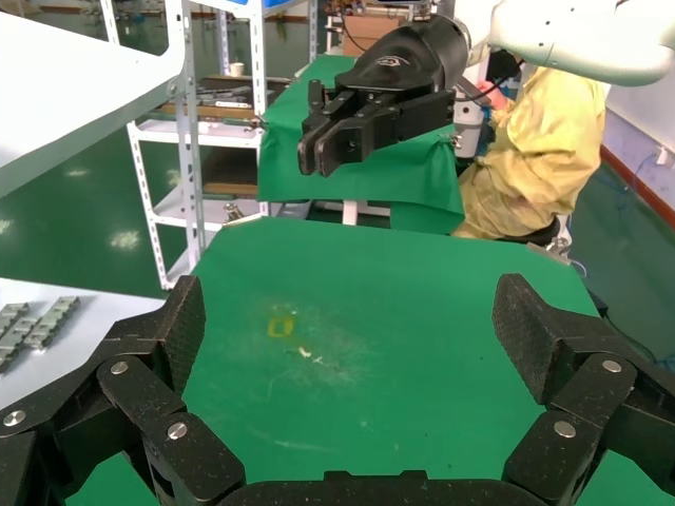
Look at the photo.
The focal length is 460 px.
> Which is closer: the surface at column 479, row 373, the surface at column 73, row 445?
surface at column 73, row 445
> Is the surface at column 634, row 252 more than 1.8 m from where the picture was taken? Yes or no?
Yes
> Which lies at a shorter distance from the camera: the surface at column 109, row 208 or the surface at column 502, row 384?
surface at column 502, row 384
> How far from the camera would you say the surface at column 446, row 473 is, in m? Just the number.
0.431
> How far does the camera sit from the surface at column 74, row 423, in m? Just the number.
0.093
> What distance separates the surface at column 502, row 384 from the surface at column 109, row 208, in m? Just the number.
2.525
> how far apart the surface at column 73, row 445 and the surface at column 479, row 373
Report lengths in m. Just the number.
0.515
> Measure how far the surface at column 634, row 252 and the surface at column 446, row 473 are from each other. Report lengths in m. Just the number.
2.872
